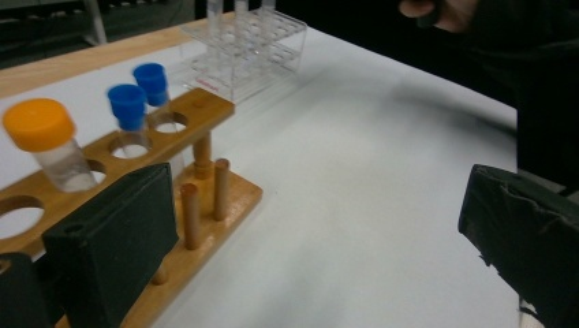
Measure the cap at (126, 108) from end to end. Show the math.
True size ≈ 2.2 cm
Opposite edges: (126, 85), (126, 130)
Size in pixels = 130 - 85 = 45 px
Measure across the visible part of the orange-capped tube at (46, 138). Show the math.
True size ≈ 4.2 cm
Opposite edges: (25, 101), (75, 190)
Size in pixels = √((75 - 25)² + (190 - 101)²) = 102 px
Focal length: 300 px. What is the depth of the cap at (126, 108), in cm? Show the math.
Depth = focal length · true size / size in pixels = 300 · 2.2 / 45 = 14.7 cm
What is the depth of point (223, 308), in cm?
19.3
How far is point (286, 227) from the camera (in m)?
0.247
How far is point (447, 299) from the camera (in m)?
0.223
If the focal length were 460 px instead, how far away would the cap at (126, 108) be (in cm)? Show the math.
Depth = focal length · true size / size in pixels = 460 · 2.2 / 45 = 22.5 cm
